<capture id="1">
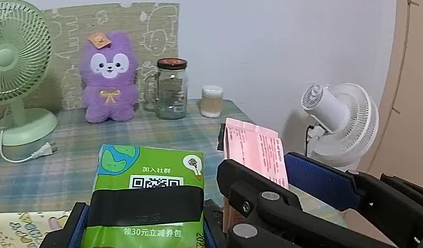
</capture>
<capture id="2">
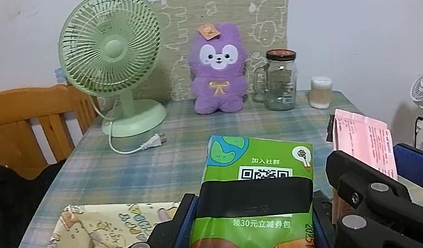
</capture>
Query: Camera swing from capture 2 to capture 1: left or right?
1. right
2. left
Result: 1.
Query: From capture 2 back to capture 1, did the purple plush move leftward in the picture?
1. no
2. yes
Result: 2.
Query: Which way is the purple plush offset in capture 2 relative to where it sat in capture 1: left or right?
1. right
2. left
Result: 1.
